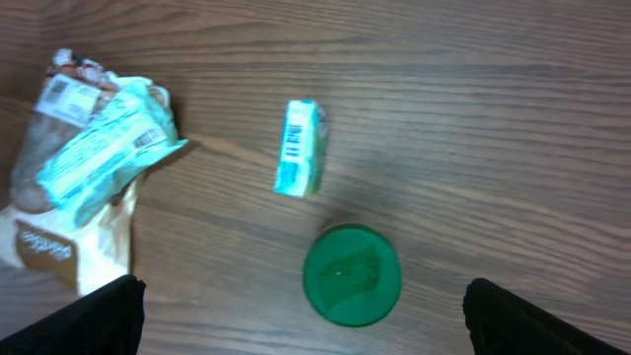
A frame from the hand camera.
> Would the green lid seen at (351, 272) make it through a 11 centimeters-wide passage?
yes
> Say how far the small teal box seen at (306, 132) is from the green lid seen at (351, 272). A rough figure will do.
Looks like 11 centimeters.
